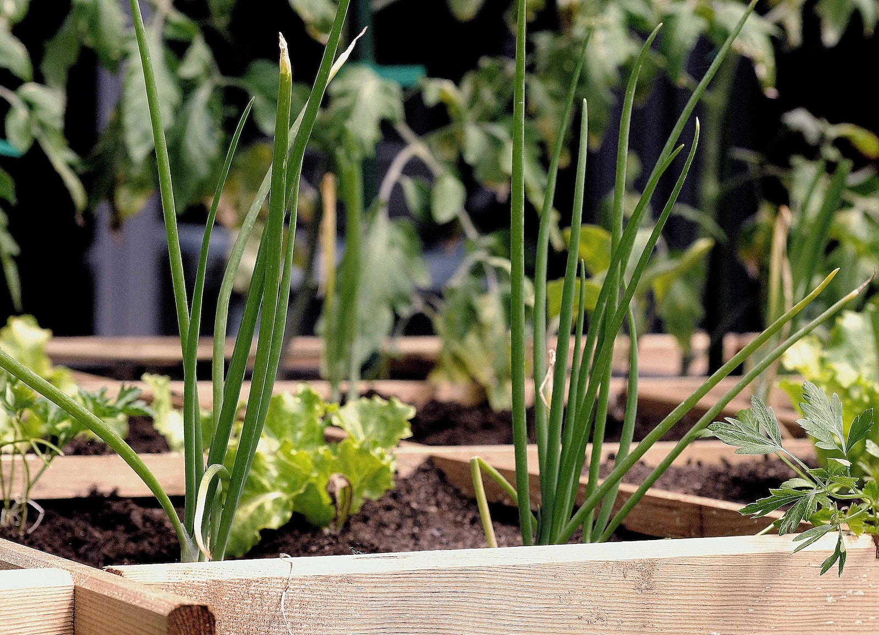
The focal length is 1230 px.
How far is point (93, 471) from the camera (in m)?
1.055
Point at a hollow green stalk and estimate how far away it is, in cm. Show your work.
Pixel: (266, 308)
Opposite edges: (223, 554), (283, 40)
Size in pixels = √((283 − 223)² + (554 − 40)²) = 517 px
Real size ≈ 32.0 cm
Distance from the camera = focal length × real size / size in pixels = 1230 × 32.0 / 517 = 76.1 cm
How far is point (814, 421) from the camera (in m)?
0.799
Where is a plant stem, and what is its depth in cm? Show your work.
Pixel: (543, 275)
Opposite edges: (543, 497), (588, 33)
Size in pixels = √((588 − 543)² + (497 − 33)²) = 466 px
Real size ≈ 32.5 cm
Distance from the camera = focal length × real size / size in pixels = 1230 × 32.5 / 466 = 85.8 cm
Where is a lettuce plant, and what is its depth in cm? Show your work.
Pixel: (304, 459)
Opposite edges: (172, 449), (394, 456)
Size in pixels = √((394 − 172)² + (456 − 449)²) = 222 px
Real size ≈ 17.9 cm
Distance from the camera = focal length × real size / size in pixels = 1230 × 17.9 / 222 = 99.2 cm
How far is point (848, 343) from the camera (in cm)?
115.6
